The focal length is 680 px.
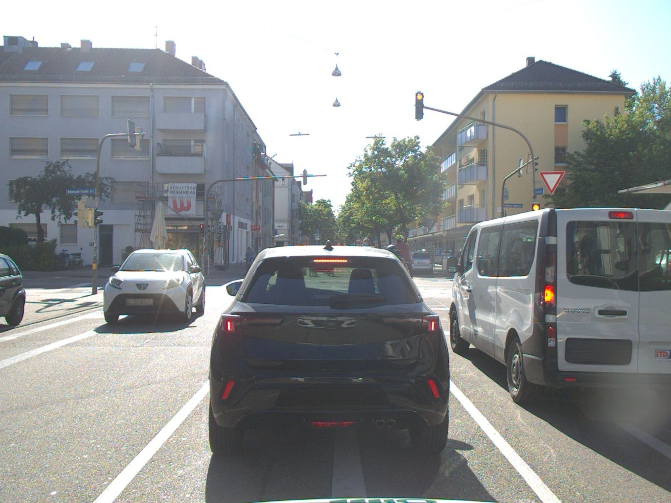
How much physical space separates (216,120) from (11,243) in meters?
15.1

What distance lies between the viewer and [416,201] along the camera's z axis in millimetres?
53732

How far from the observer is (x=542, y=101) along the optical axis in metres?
47.0

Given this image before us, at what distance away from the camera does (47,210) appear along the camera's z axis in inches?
1848

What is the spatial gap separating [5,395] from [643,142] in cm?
4097

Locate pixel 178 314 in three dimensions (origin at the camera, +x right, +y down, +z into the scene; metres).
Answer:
(-3.35, 1.28, 14.56)

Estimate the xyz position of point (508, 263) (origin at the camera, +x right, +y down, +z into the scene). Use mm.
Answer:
(2010, 131, 7817)

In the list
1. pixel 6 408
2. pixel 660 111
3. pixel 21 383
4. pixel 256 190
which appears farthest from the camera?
pixel 256 190

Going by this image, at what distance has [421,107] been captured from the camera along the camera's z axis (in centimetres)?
2219

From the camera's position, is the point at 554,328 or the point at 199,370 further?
the point at 199,370

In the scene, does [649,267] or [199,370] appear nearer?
[649,267]

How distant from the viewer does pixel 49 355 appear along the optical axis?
10.0 meters

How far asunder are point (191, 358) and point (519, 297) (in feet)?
15.7

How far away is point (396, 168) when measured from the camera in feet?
173

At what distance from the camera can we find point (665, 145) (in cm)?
3788

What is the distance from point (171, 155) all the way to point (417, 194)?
19305mm

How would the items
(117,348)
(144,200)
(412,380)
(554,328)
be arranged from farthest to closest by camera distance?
1. (144,200)
2. (117,348)
3. (554,328)
4. (412,380)

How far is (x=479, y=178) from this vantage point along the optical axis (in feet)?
156

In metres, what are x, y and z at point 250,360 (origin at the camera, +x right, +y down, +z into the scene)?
(-0.58, 0.71, 4.64)

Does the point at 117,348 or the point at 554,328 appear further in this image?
the point at 117,348

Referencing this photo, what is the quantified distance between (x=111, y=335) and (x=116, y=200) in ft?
121

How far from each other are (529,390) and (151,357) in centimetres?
549

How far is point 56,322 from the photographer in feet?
48.9
